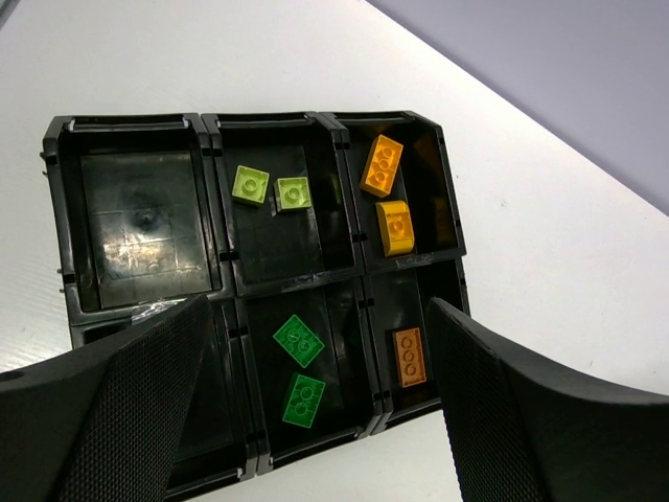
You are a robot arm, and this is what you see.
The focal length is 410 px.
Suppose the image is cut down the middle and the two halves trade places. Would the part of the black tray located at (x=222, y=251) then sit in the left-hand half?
no
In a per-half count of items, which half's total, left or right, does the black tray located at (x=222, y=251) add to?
left
